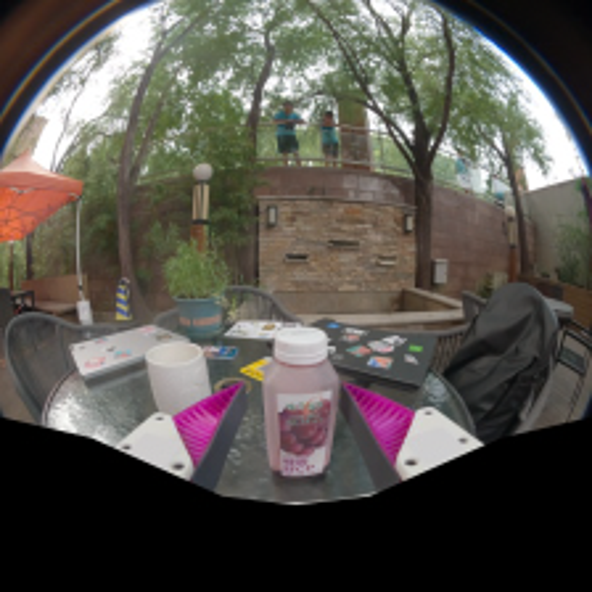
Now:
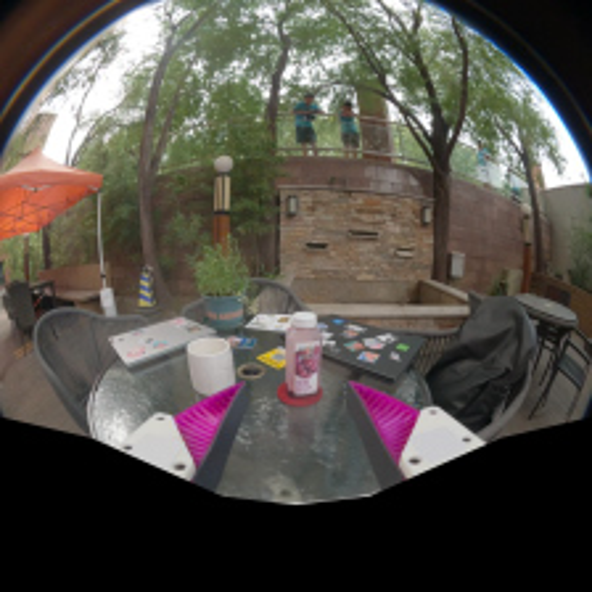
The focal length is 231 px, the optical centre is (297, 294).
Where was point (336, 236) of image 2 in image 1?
[317, 246]
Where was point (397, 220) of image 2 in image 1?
[379, 229]
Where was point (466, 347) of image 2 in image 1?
[484, 342]
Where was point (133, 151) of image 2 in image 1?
[114, 160]
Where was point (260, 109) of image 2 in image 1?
[240, 122]
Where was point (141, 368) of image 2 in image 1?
[100, 382]
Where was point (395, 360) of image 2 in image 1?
[411, 363]
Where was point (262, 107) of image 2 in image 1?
[243, 119]
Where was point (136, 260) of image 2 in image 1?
[114, 273]
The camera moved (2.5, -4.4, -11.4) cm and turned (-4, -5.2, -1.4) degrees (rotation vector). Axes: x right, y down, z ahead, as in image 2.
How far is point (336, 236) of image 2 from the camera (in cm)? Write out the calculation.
Match in image 1: (317, 246)
Lens distortion: small
With the camera's turn undone = (317, 246) rotated by (4, 5.2, 1.4) degrees = (340, 229)
Shift in y = 229 - 236 = -7 px, too small to triangulate
Depth by eye ≈ 328.6 cm
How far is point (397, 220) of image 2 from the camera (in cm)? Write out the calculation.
Match in image 1: (379, 229)
Lens distortion: too large to triangulate
Depth by eye ≈ 322.0 cm
